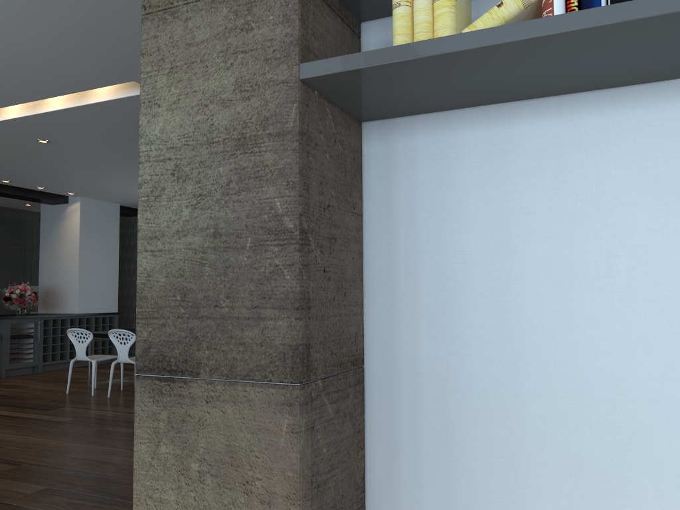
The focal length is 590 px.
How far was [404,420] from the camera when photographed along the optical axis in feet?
5.56

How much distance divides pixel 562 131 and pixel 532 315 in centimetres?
50

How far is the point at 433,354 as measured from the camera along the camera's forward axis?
5.49 ft

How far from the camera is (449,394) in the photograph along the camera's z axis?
1.65m

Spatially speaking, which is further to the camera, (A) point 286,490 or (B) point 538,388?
(B) point 538,388

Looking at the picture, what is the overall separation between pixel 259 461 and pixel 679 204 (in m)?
1.20

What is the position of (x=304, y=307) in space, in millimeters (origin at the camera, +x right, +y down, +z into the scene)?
(-86, 126, 1423)

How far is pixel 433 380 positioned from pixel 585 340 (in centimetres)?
42

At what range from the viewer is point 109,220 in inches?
433

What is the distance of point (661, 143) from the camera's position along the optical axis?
1468 mm

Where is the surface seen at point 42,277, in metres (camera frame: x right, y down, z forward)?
(-5.38, 0.41, 10.66)

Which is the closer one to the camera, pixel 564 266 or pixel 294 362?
pixel 294 362

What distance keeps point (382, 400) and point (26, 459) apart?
3.83 meters

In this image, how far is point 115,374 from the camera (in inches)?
365

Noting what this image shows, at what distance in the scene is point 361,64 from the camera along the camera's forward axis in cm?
138

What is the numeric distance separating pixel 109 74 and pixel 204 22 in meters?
3.57

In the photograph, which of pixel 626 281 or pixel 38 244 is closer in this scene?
pixel 626 281

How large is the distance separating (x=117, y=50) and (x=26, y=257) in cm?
911

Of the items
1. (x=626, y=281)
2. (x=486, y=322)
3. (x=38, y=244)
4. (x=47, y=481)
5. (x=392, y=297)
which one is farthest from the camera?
(x=38, y=244)

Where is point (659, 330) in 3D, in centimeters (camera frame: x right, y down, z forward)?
(78, 18, 145)

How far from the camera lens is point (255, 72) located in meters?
1.49

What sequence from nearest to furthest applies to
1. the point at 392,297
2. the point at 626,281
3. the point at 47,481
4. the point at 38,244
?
1. the point at 626,281
2. the point at 392,297
3. the point at 47,481
4. the point at 38,244

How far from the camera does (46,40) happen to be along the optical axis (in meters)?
4.09
